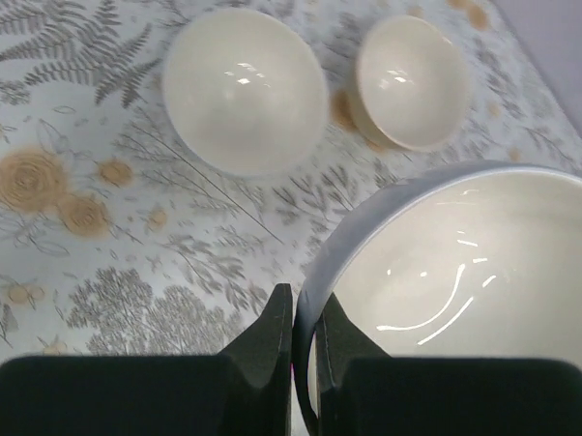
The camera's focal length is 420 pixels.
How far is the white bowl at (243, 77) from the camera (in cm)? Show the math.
True size ≈ 12.2 cm
Edge pixels: (163, 92), (326, 92)
Size in pixels = 326 − 163 = 163 px
Depth = focal length × true size ÷ size in pixels = 420 × 12.2 ÷ 163 = 31.4 cm
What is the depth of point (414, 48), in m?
0.373
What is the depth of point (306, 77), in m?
0.330
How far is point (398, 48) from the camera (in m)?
0.371
